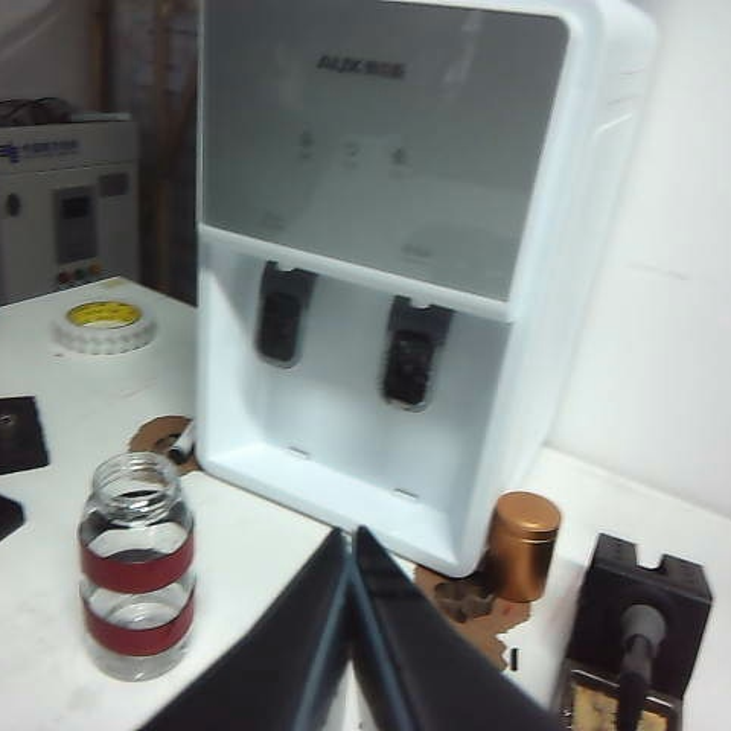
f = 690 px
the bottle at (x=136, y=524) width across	6 cm.
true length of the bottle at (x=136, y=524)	13 cm.
